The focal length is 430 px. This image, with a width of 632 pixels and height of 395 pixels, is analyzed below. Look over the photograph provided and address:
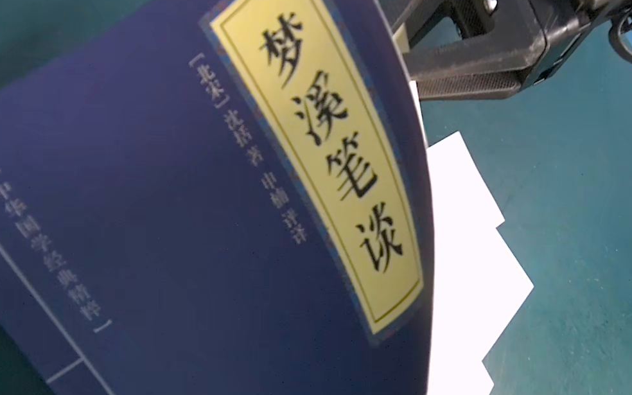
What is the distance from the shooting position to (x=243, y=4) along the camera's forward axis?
0.408 feet

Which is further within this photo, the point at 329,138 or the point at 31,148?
the point at 31,148

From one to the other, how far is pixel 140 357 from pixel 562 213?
0.862ft

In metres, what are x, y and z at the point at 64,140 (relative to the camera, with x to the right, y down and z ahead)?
(-0.069, -0.015, 0.147)

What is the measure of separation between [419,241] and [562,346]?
200 millimetres

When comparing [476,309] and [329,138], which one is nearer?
[329,138]

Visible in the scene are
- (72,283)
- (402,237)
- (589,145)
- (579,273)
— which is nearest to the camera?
(402,237)

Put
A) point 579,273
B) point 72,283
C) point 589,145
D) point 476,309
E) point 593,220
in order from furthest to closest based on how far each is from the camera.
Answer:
point 589,145
point 593,220
point 579,273
point 476,309
point 72,283

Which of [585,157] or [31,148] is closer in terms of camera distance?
[31,148]

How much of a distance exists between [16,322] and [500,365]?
194mm

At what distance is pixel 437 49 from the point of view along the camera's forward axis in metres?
0.171

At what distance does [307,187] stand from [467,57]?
91 millimetres

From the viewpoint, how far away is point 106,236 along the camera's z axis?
0.143m

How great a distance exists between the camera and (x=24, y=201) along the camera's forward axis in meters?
0.144

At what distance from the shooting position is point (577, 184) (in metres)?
0.297

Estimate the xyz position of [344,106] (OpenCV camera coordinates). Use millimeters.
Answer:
(8, -22, 114)

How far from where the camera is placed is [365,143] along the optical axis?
0.112 m

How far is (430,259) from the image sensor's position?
9.9 cm

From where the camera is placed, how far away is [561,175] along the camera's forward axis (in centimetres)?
28.9

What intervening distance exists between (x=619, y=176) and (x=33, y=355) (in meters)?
0.404

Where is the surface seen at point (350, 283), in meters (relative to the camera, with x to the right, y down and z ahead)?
(0.011, 0.022, 0.121)

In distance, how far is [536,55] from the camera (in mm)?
158
